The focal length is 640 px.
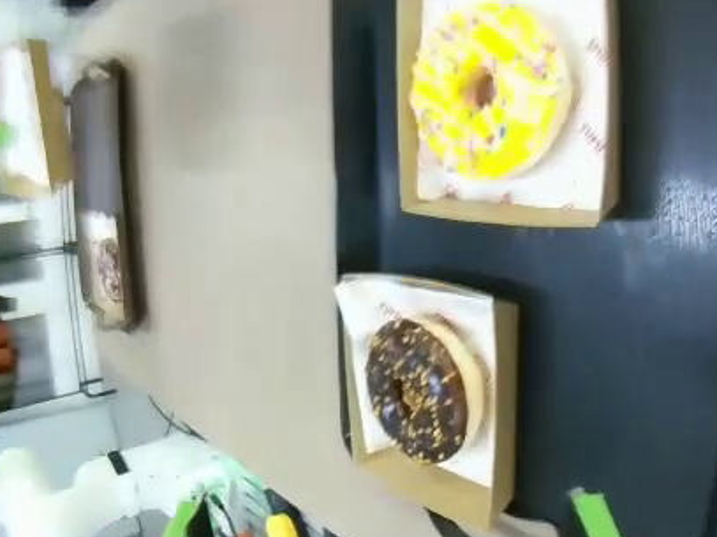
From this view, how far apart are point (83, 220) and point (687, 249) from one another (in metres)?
0.932

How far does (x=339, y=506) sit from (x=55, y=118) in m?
0.421

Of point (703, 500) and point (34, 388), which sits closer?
point (703, 500)

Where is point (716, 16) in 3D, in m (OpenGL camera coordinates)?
(0.159, 0.118, -0.243)

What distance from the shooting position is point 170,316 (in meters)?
0.784

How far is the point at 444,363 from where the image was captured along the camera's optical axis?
36.2 cm

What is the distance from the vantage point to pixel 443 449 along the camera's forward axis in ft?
1.215

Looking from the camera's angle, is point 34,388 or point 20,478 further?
point 34,388

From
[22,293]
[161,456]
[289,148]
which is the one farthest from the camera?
[22,293]

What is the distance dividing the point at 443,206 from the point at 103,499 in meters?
0.845

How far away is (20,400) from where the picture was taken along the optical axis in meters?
3.818

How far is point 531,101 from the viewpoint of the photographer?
292 mm

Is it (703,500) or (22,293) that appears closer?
(703,500)

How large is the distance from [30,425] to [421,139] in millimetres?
4296

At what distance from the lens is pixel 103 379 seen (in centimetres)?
418.0

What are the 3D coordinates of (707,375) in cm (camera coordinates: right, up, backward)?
(16.4, -4.7, -26.8)

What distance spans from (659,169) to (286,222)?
0.335 m

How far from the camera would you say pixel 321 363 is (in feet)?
1.733

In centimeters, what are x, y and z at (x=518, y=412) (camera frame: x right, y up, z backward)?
(9.5, -8.4, -36.2)

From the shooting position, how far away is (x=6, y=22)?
3.575 meters

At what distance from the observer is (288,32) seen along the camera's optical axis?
50.6 cm

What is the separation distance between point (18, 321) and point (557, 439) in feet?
13.753

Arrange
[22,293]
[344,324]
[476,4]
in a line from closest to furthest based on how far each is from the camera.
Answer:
[476,4]
[344,324]
[22,293]
